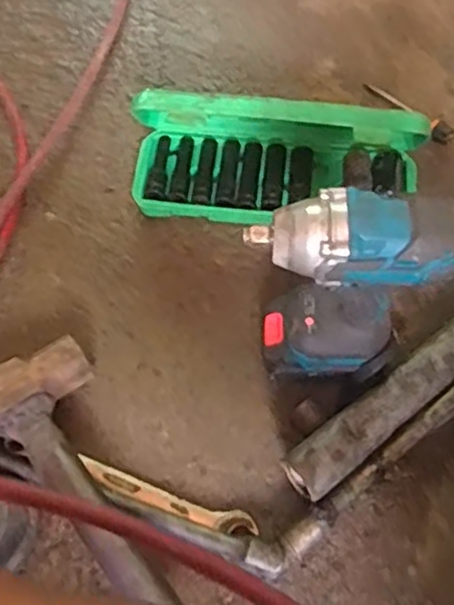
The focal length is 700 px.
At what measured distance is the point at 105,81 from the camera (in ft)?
2.65

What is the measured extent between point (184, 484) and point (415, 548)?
201 millimetres

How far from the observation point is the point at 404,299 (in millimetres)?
687

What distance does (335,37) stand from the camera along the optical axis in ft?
2.73

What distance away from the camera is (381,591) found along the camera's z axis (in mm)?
578

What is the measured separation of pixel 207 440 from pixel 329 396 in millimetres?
116

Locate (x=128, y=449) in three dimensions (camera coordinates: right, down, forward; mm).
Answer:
(-83, 126, 631)

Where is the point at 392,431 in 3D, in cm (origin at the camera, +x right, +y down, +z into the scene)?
(14.2, 10.9, 59.1)

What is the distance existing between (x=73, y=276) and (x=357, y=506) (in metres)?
0.35

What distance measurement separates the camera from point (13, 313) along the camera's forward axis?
0.69 metres

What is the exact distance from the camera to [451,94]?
787mm

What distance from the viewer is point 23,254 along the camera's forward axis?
2.355ft

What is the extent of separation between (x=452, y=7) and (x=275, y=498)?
63.7cm

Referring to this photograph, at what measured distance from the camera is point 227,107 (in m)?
0.64

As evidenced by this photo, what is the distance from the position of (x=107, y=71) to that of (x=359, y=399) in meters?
0.49

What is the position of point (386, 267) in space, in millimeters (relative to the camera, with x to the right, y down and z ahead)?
(108, -24, 460)

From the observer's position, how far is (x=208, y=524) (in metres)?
0.59
